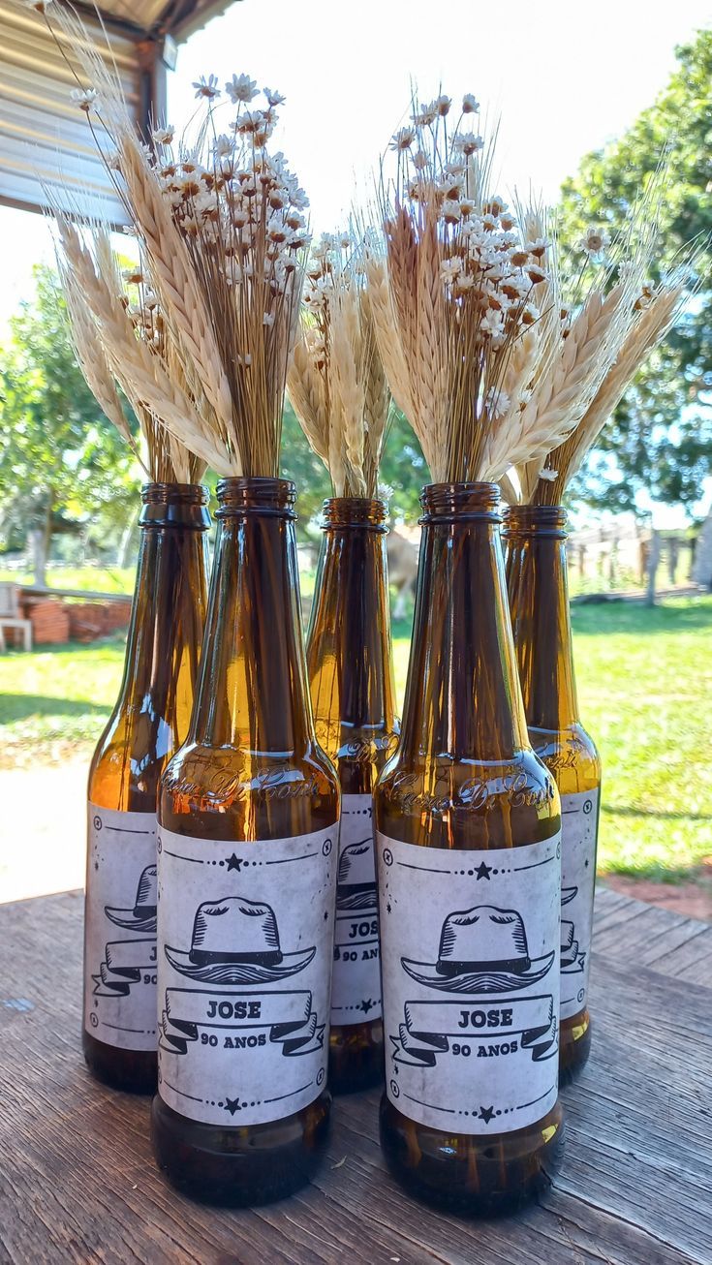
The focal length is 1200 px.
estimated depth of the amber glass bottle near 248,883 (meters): 0.379
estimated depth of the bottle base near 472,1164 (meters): 0.381
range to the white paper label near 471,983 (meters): 0.378
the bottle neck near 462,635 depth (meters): 0.392
